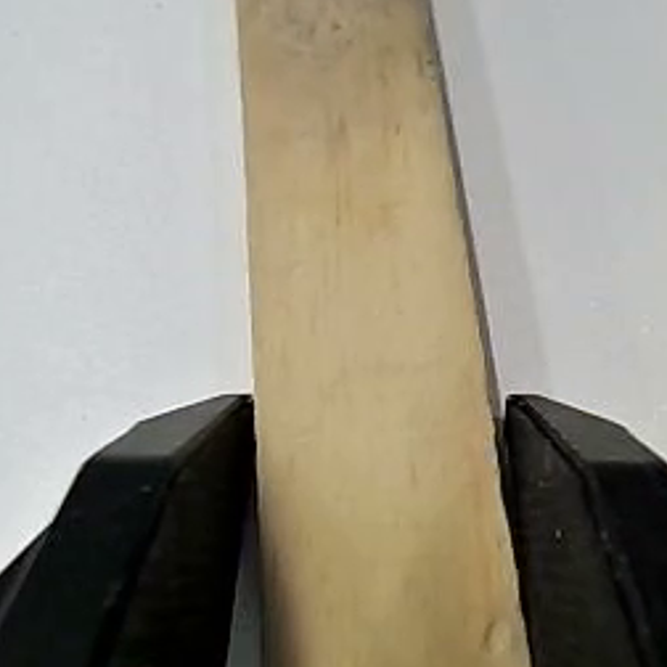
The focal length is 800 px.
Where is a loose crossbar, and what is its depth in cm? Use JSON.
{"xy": [350, 165], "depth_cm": 10.3}
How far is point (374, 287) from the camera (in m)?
0.10
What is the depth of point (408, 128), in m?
0.10
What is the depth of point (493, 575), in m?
0.08
